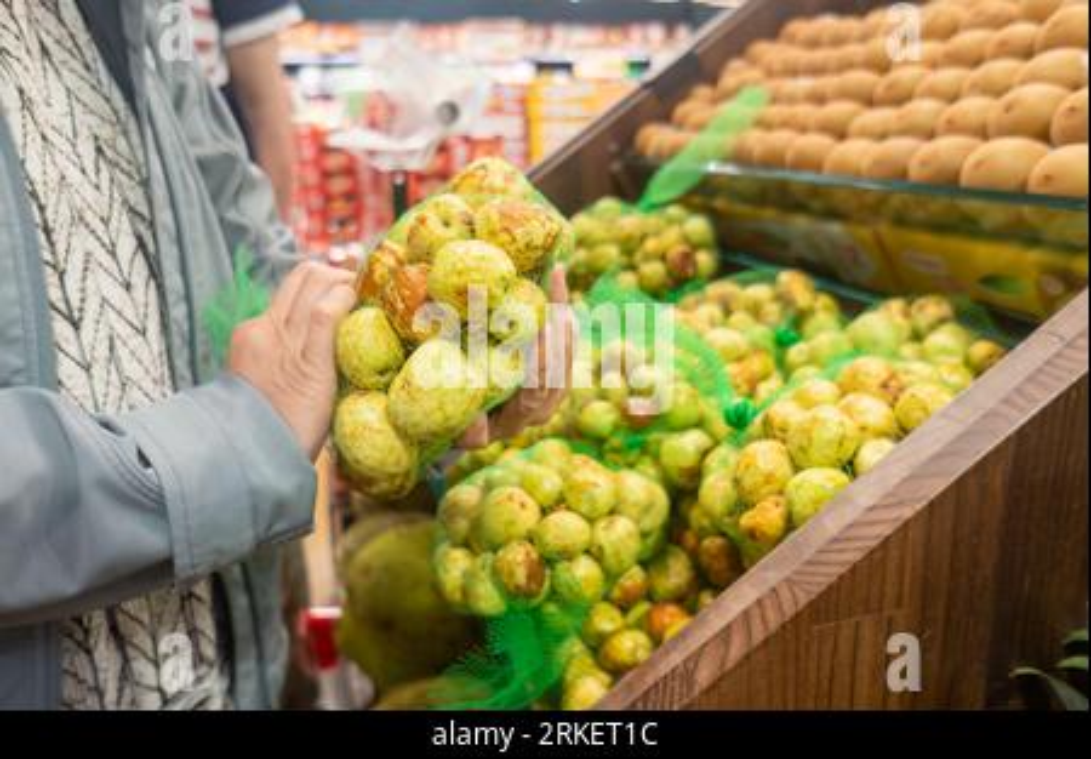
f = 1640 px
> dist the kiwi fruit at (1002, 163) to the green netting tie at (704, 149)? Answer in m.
about 0.38 meters
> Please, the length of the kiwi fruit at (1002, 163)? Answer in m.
about 0.06 meters
